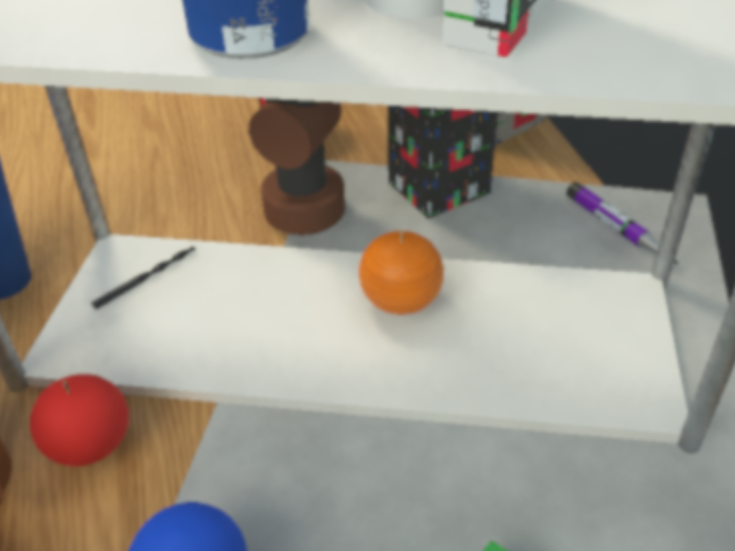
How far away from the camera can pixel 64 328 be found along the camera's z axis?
0.631 m

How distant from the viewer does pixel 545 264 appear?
2.248ft

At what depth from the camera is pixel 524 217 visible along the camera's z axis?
735 millimetres

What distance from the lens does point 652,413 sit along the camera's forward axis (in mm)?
551

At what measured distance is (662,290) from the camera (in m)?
0.642

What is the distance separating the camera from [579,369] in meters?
0.583

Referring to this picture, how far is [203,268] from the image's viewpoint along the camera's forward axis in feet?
2.226

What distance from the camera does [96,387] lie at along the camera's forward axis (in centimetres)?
53.1

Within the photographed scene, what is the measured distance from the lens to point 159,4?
47.0cm
